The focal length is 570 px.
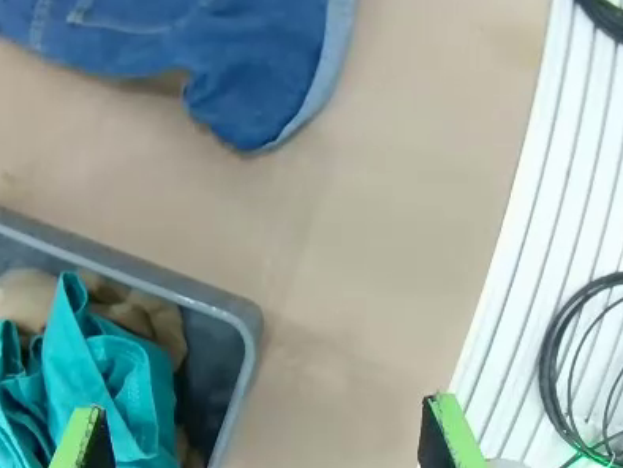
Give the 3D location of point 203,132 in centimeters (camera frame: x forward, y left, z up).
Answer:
(44.4, 8.5, 8.1)

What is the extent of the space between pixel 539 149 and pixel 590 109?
0.260 ft

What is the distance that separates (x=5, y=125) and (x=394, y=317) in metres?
0.37

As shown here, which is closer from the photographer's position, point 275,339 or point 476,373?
point 275,339

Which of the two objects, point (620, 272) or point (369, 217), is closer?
point (369, 217)

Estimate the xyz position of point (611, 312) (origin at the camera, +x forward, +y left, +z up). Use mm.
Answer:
(573, -333, -86)

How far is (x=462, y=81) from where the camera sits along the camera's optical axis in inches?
17.13

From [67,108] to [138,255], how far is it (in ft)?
0.46

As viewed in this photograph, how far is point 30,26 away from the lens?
1.371 feet

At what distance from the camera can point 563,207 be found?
0.58m

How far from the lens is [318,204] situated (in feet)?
1.45

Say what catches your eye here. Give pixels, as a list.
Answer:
- tan garment [138,324]

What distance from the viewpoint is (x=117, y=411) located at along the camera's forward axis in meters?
0.30

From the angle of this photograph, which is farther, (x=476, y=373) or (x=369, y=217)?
(x=476, y=373)

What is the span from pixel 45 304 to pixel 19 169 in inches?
6.20

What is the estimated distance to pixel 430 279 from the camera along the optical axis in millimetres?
439

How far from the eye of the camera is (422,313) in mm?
440

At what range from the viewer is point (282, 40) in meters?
0.40
